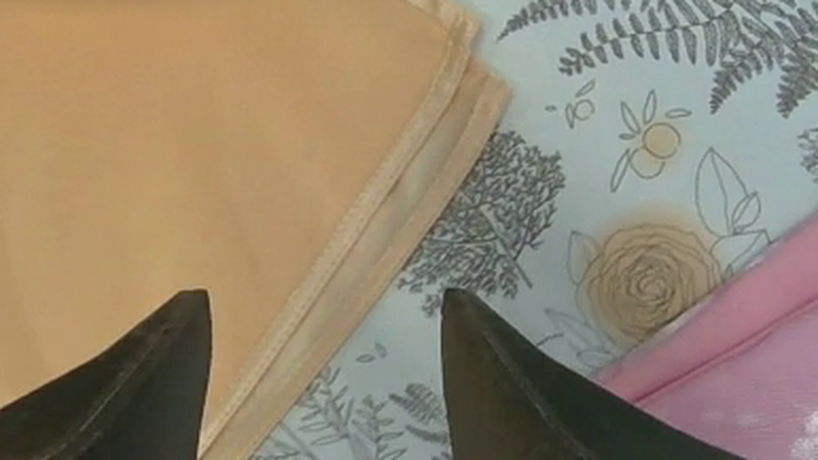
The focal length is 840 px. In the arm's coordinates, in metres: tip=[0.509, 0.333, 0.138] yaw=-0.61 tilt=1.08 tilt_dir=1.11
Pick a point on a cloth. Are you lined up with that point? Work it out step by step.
Cloth: pixel (30, 124)
Spot straight below the gripper: (426, 329)
Error right in the image: about -0.146 m
Error up in the image: about 0.076 m
Image right, in the arm's axes = (cos(yaw), sin(yaw)) = (cos(-0.61), sin(-0.61)) = (0.820, -0.573)
Image up, in the arm's axes = (-sin(yaw), cos(yaw)) = (0.573, 0.820)
Move = error right * image right + error up * image up = -0.146 * (0.820, -0.573) + 0.076 * (0.573, 0.820) = (-0.076, 0.146) m
Goal = tip + move = (0.509, 0.333) + (-0.076, 0.146) = (0.433, 0.479) m
Length of the move = sqrt((-0.076)^2 + 0.146^2) = 0.165 m
Lined up (within 0.02 m)? 0.165 >= 0.02, so no
